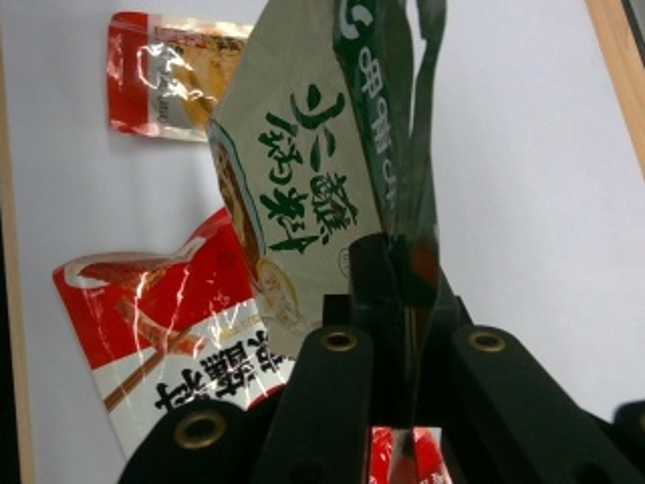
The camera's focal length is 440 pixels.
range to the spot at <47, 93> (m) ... 0.271
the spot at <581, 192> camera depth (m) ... 0.367
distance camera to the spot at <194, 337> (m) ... 0.246
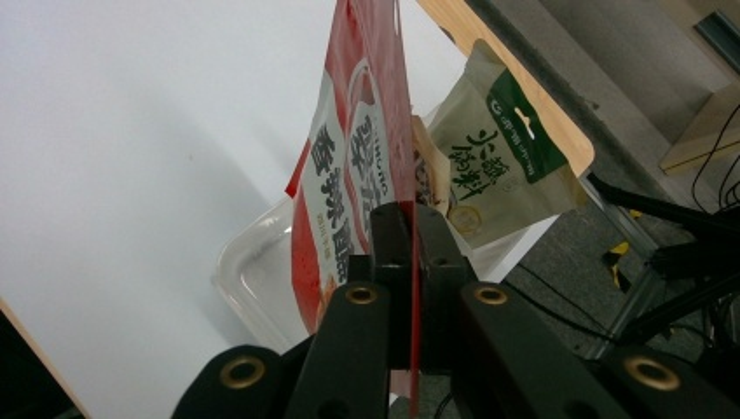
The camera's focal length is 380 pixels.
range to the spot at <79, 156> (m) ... 0.311
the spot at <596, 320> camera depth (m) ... 1.158
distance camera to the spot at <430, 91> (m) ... 0.430
